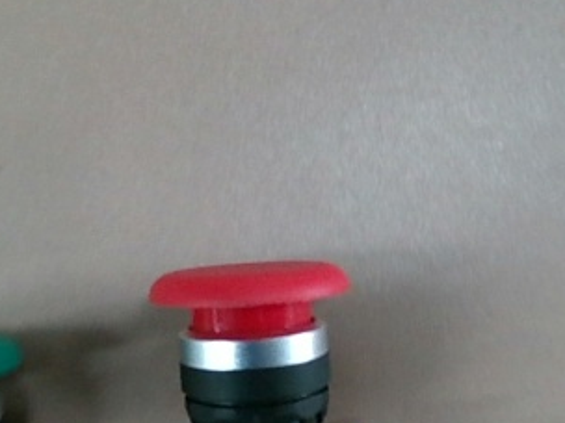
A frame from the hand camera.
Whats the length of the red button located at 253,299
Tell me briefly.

Probably 33 mm.

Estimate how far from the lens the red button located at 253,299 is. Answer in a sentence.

That's 137 mm.

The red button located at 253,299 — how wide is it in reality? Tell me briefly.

Probably around 15 mm.

